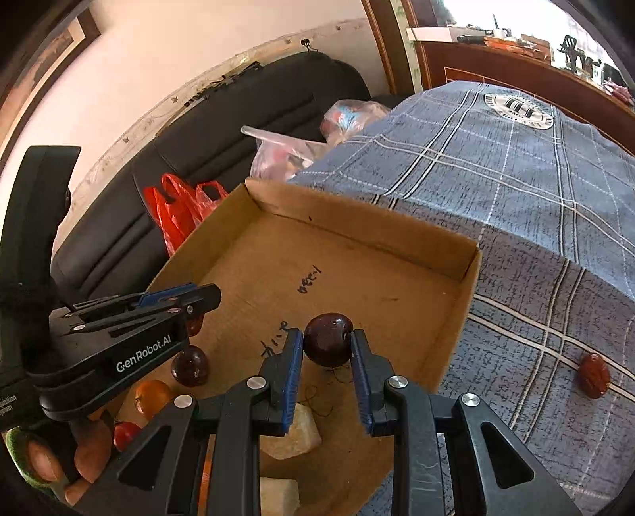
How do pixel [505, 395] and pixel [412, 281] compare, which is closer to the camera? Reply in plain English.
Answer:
Between pixel [505, 395] and pixel [412, 281], the one that comes first in depth is pixel [505, 395].
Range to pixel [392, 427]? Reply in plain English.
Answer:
From the look of it, pixel [392, 427] is 65 millimeters from the camera.
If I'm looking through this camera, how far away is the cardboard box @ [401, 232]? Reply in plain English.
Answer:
The camera is separated from the cardboard box @ [401, 232] by 145 millimeters.
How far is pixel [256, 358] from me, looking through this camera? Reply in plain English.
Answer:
The estimated depth of pixel [256, 358] from the camera is 150 millimeters.
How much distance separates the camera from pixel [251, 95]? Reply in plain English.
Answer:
Pixel [251, 95] has a depth from the camera of 744 millimeters.
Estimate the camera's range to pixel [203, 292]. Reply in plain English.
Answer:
Pixel [203, 292] lies at roughly 154 millimeters from the camera.
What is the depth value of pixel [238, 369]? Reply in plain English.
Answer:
Along the camera's viewing axis, pixel [238, 369] is 148 millimeters out.
